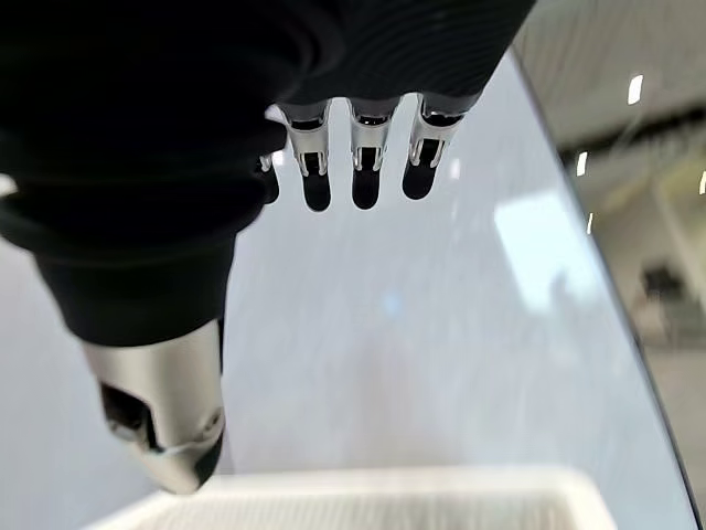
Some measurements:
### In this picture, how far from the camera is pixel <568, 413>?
47.2 cm.

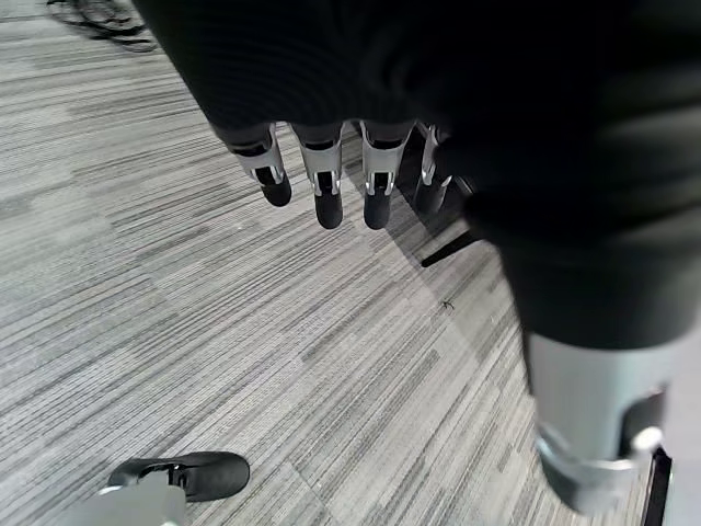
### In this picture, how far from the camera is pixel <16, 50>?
55.9 cm.

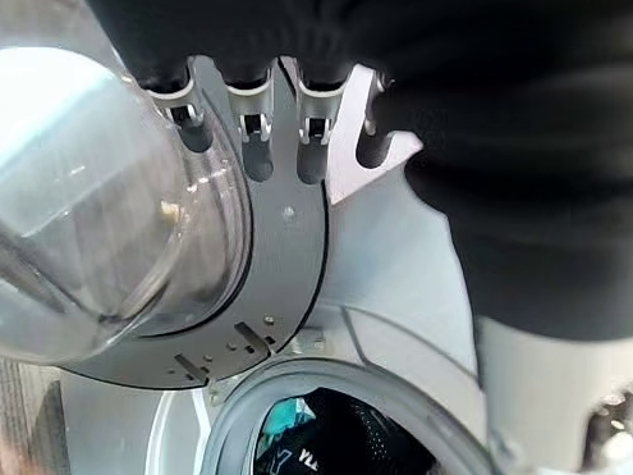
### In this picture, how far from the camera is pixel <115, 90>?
24.7 cm.

